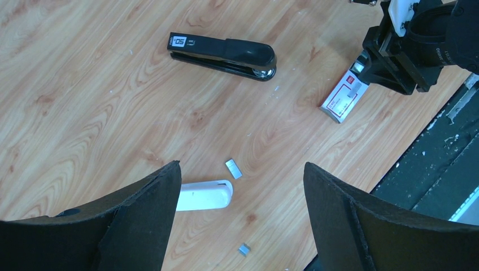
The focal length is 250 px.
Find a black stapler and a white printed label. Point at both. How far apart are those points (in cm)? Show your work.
Black stapler: at (236, 56), depth ~ 29.7 cm
White printed label: at (178, 42), depth ~ 31.8 cm
Offset in the image plane ~ 8.1 cm
Depth offset = 31.8 - 29.7 = 2.1 cm
Total distance = sqrt(offset in the image plane**2 + depth offset**2) = sqrt(8.1**2 + 2.1**2) = 8.4 cm
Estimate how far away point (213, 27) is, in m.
0.355
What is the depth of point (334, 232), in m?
0.099
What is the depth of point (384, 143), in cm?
36.8
